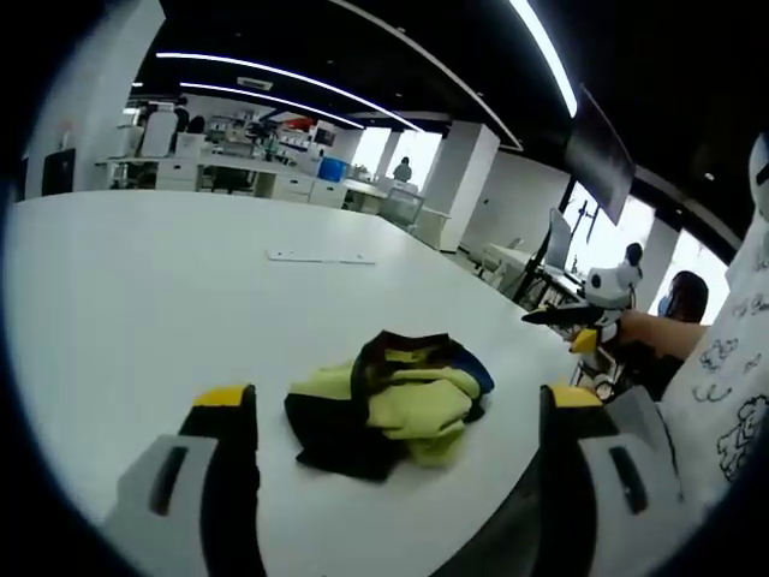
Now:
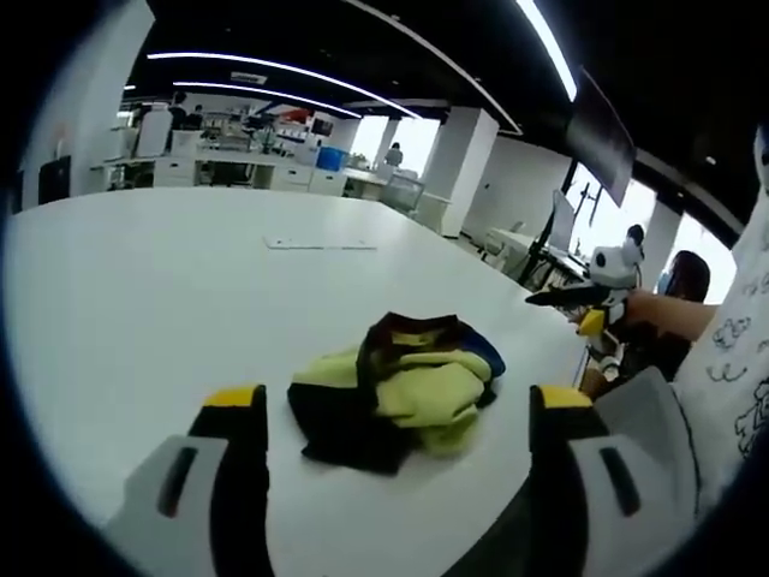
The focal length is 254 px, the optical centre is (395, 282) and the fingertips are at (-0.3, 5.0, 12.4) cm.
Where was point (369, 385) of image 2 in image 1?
[362, 397]
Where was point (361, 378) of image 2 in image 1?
[354, 390]
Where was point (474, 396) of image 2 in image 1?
[461, 411]
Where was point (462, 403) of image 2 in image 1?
[449, 418]
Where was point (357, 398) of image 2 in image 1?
[350, 409]
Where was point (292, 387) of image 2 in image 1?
[289, 397]
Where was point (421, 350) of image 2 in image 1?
[412, 366]
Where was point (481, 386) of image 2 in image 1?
[469, 402]
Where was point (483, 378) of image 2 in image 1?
[471, 395]
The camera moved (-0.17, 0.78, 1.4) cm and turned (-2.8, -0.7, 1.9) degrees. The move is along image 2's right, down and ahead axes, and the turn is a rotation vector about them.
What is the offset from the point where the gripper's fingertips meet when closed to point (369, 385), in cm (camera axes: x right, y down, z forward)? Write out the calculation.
Same point in image 1: (362, 397)
Lens distortion: small
Corrected for the turn = (362, 397) rotated by (2.8, 0.7, -1.9) degrees = (369, 383)
Parallax in y = 383 - 385 = -2 px, too small to triangulate
Depth by eye ≈ 21.3 cm
Right of the camera ≈ -2.3 cm
Down from the camera ≈ 9.2 cm
From the fingertips = (right, down, depth) - fingertips = (-2.3, 9.2, 21.3) - (-0.3, 5.0, 12.4) = (-2.0, 4.2, 8.9) cm
Is that point where the fingertips would close? no
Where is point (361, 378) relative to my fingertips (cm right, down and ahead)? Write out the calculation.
Same point in image 1: (354, 390)
Lens distortion: small
Corrected for the turn = (354, 390) rotated by (2.8, 0.7, -1.9) degrees = (361, 377)
Parallax in y = 377 - 378 = -1 px, too small to triangulate
Depth by eye ≈ 21.5 cm
Right of the camera ≈ -3.1 cm
Down from the camera ≈ 8.6 cm
From the fingertips = (right, down, depth) - fingertips = (-3.1, 8.6, 21.5) - (-0.3, 5.0, 12.4) = (-2.8, 3.6, 9.1) cm
Is that point where the fingertips would close? no
